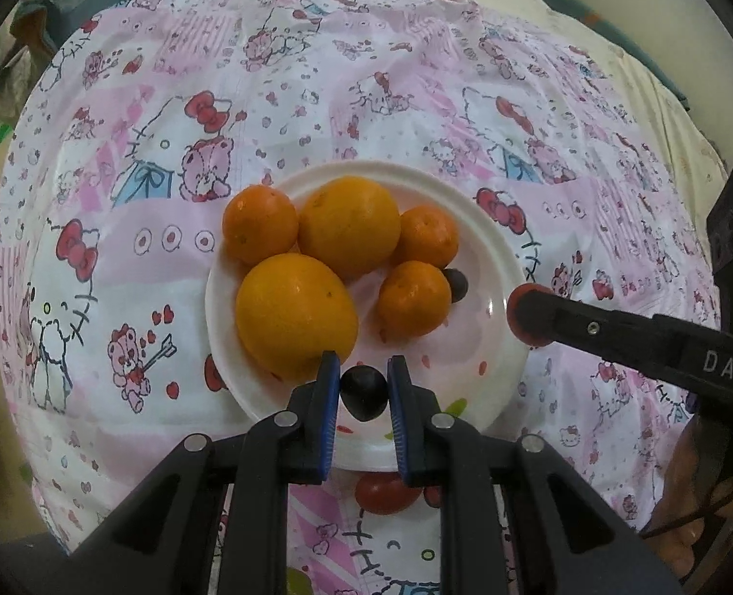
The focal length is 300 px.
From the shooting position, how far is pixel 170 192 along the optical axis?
0.166 m

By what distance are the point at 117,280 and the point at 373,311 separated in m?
0.170

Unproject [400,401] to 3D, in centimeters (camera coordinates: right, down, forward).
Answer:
(1.1, 3.3, 9.0)

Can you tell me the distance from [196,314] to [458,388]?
16.2cm

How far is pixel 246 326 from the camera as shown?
0.129 metres

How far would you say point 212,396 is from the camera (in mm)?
146

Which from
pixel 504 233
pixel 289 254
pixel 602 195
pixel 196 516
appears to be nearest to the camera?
pixel 196 516

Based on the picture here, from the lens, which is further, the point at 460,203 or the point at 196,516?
the point at 460,203

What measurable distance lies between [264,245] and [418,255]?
90 millimetres

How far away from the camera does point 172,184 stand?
16.9 centimetres

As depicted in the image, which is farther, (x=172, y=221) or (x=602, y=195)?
(x=602, y=195)

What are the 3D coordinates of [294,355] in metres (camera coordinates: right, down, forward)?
(-0.031, 0.025, 0.127)

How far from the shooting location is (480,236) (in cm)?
20.0

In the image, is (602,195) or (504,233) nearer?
(504,233)

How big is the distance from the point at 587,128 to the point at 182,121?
0.506m

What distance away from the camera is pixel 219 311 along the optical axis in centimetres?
14.8

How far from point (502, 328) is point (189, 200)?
228 millimetres

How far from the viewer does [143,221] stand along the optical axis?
0.507 feet

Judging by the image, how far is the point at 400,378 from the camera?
10.3 cm

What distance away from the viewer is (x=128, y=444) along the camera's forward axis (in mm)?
117

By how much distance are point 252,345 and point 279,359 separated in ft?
0.048

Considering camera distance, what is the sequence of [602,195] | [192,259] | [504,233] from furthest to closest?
[602,195] > [504,233] > [192,259]

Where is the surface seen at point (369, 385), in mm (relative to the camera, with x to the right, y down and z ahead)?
(1, 34, 111)
